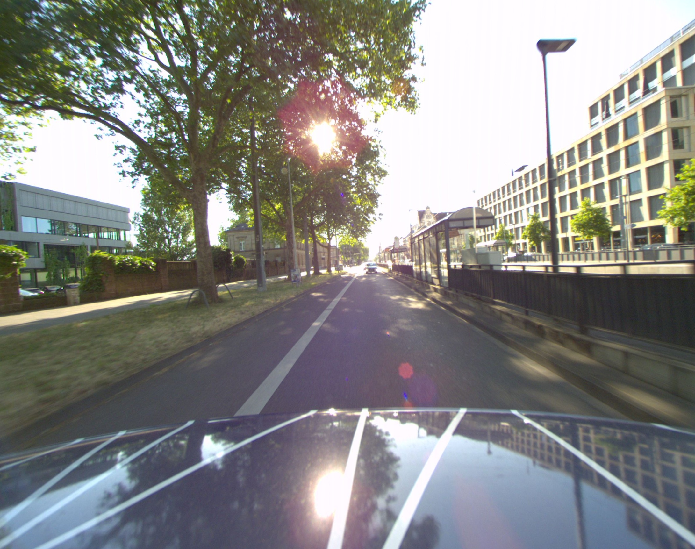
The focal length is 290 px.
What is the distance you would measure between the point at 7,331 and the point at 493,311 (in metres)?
14.1

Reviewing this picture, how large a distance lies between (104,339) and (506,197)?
79.7 m

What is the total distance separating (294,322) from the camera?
28.0ft

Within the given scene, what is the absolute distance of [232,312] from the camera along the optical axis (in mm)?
10407

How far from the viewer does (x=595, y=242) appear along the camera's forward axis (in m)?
42.6

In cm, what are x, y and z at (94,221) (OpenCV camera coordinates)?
(-4603, -985, 5610)

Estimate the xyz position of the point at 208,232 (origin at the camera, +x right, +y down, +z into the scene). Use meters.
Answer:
(-5.65, -1.75, 12.31)

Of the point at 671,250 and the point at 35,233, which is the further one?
the point at 35,233

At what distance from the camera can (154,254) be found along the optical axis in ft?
149

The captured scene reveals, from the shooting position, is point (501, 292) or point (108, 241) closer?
point (501, 292)

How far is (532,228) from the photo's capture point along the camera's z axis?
154 feet

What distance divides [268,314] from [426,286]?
298 inches

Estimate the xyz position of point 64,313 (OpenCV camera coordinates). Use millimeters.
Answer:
(-12175, 1659, 13504)

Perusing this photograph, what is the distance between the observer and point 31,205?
4614cm

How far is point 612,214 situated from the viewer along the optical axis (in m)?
39.3

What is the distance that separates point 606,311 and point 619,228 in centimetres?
5010

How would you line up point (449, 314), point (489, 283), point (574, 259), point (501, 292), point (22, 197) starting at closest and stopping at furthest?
point (501, 292)
point (489, 283)
point (449, 314)
point (574, 259)
point (22, 197)

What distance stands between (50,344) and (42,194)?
5863cm

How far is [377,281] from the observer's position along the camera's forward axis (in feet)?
76.9

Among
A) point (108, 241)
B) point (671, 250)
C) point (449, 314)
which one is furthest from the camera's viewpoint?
point (108, 241)

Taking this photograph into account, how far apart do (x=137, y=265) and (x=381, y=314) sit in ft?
60.4

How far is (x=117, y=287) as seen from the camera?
737 inches

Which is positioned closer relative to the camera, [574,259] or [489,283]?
[489,283]
